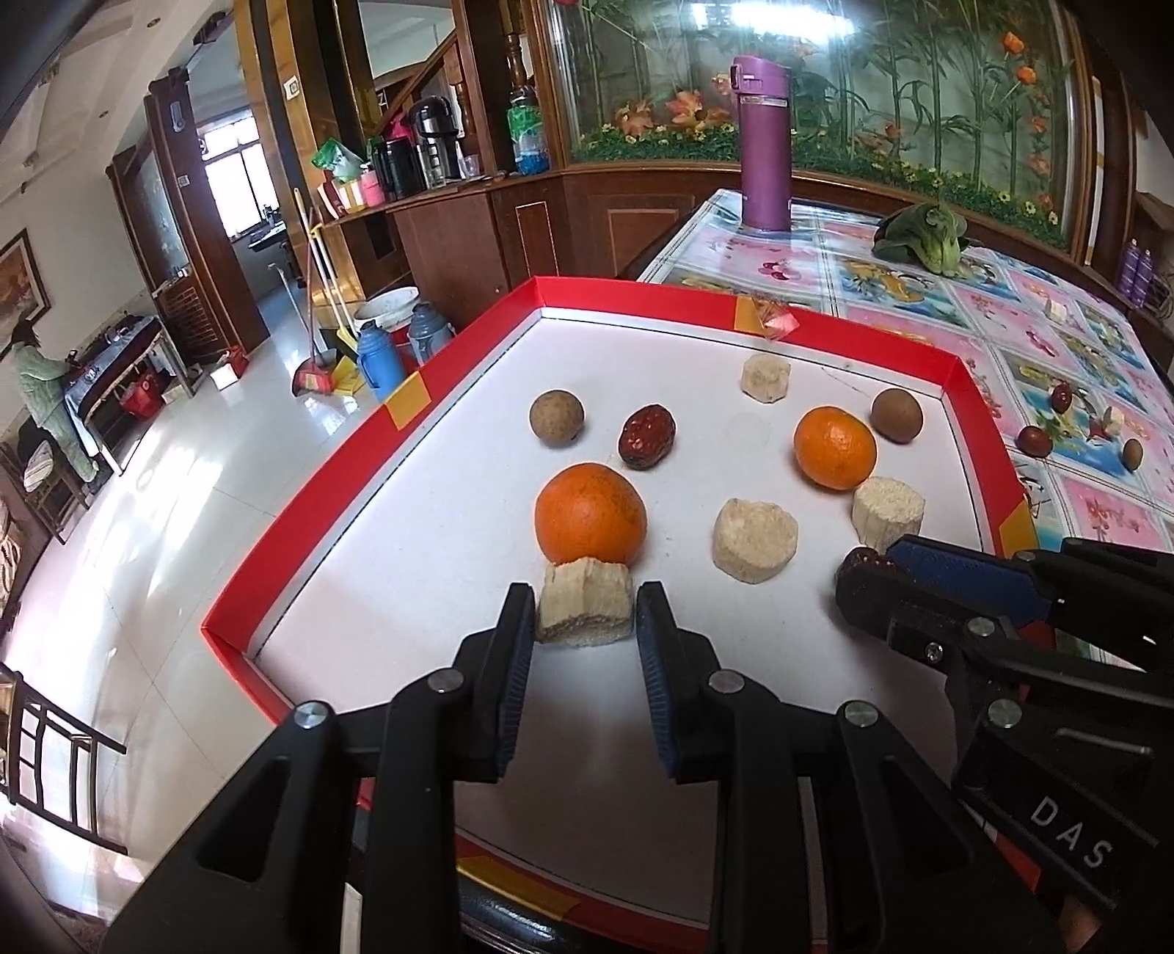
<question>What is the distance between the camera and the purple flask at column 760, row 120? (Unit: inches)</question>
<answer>14.0 inches</answer>
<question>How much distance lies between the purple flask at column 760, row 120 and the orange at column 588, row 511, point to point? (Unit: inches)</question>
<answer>20.4 inches</answer>
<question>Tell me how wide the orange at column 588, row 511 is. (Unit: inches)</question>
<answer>1.3 inches</answer>
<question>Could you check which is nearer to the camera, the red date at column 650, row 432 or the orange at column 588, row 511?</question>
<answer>the orange</answer>
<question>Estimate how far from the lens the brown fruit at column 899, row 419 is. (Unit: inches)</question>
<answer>6.4 inches</answer>
